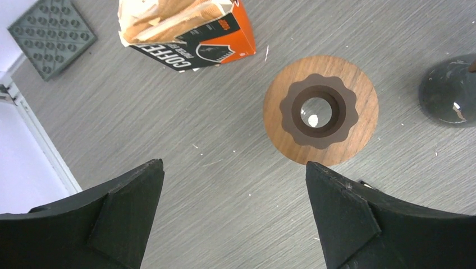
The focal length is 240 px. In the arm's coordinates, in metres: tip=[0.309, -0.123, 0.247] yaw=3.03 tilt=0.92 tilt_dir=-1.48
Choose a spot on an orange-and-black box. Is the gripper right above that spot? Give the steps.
Orange-and-black box: at (217, 43)
Spot straight below the gripper: (275, 150)
Error right in the picture ≈ -0.063 m
Error up in the picture ≈ 0.139 m
Picture right, in the arm's axes = (cos(yaw), sin(yaw)) = (cos(3.03), sin(3.03)) = (-0.994, 0.111)
Picture up, in the arm's axes = (-sin(yaw), cos(yaw)) = (-0.111, -0.994)
Move = error right × picture right + error up × picture up = -0.063 × (-0.994, 0.111) + 0.139 × (-0.111, -0.994) = (0.047, -0.145) m
Goal = tip + move = (0.309, -0.123) + (0.047, -0.145) = (0.356, -0.268) m
Length of the move = √(0.047² + (-0.145)²) = 0.152 m
Lined up (within 0.02 m)? 0.152 ≥ 0.02, so no
